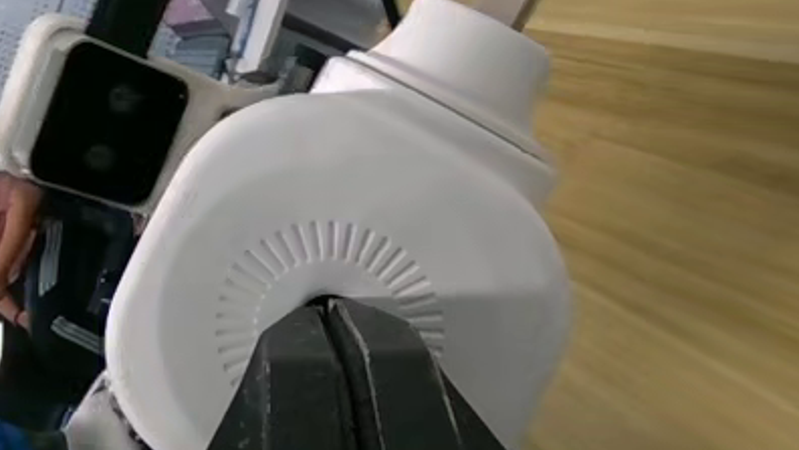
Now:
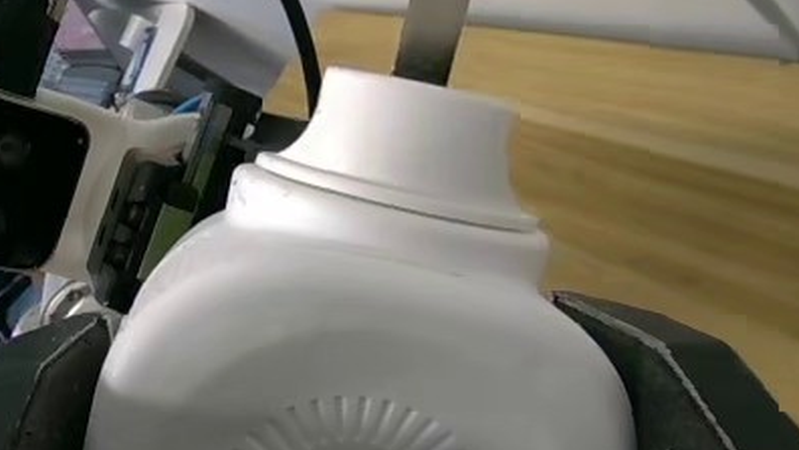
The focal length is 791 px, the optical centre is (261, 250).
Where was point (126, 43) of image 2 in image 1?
[232, 10]
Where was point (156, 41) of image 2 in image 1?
[260, 6]
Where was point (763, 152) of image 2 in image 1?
out of view
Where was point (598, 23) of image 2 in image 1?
out of view
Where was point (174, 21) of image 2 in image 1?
out of view
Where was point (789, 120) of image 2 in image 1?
out of view
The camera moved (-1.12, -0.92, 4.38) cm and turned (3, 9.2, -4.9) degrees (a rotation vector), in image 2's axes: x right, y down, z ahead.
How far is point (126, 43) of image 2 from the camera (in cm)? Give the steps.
Match in image 1: (232, 10)
Lens distortion: small
Corrected for the turn = (232, 10) rotated by (-3, -9.2, 4.9) degrees = (124, 44)
Parallax in x = 124 - 126 = -2 px, too small to triangulate
Depth by eye ≈ 112.2 cm
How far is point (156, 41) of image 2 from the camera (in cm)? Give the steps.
Match in image 1: (260, 6)
Lens distortion: small
Corrected for the turn = (260, 6) rotated by (-3, -9.2, 4.9) degrees = (152, 44)
Parallax in x = 152 - 156 = -4 px, too small to triangulate
Depth by eye ≈ 105.6 cm
